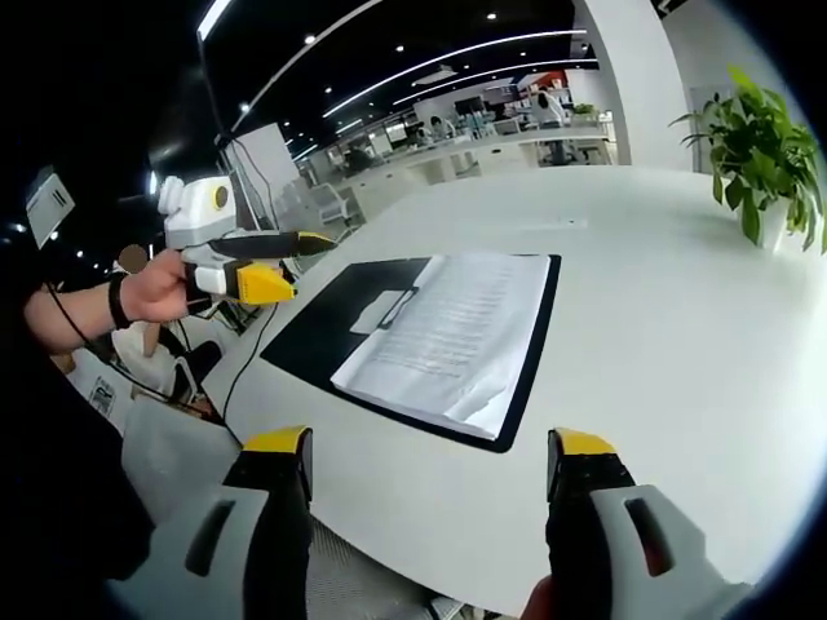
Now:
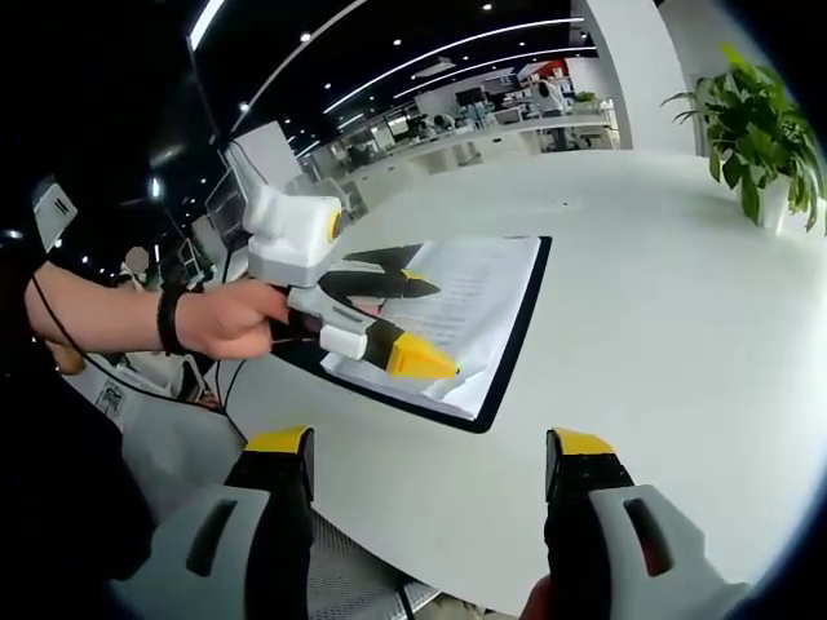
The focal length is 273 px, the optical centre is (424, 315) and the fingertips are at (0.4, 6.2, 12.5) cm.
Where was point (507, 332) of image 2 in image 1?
[523, 352]
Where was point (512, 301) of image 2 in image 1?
[526, 321]
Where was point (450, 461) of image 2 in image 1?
[467, 478]
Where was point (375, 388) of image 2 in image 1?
[391, 407]
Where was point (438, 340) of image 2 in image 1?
[457, 359]
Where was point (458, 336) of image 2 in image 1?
[476, 355]
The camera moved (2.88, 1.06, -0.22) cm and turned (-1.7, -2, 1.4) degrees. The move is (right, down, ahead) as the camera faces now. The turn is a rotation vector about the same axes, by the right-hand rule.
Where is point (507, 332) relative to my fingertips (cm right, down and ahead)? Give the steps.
In image 1: (523, 352)
Lens distortion: too large to triangulate
Depth by eye: about 26.9 cm
Right of the camera: about 8.5 cm
Down from the camera: about 1.7 cm
Offset = (right, down, depth) - fingertips = (8.5, 1.7, 26.9) - (0.4, 6.2, 12.5) = (8.1, -4.5, 14.4) cm
Between the fingers? no
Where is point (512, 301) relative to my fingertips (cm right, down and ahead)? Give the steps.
In image 1: (526, 321)
Lens distortion: too large to triangulate
Depth by eye: about 29.7 cm
Right of the camera: about 10.0 cm
Down from the camera: about -1.6 cm
Offset = (right, down, depth) - fingertips = (10.0, -1.6, 29.7) - (0.4, 6.2, 12.5) = (9.6, -7.8, 17.2) cm
Between the fingers? no
